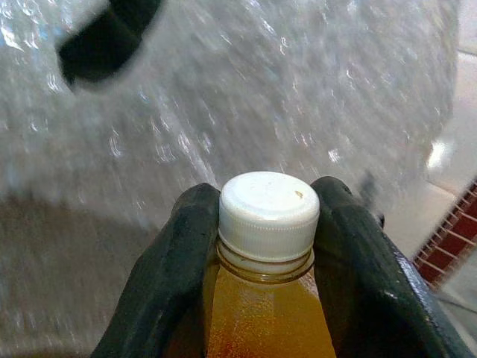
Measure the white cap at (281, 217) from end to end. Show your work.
Actual span: about 2.5 cm
Opposite edges: (219, 217), (317, 217)
Apparent span = 317 - 219 = 98 px
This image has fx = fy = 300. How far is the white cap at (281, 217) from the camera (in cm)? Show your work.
Distance = focal length * actual span / apparent span = 300 * 2.5 / 98 = 7.7 cm
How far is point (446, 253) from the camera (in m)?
0.64
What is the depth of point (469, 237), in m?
0.59
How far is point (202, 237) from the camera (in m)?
0.07
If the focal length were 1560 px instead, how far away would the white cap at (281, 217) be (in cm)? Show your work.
Distance = focal length * actual span / apparent span = 1560 * 2.5 / 98 = 39.8 cm
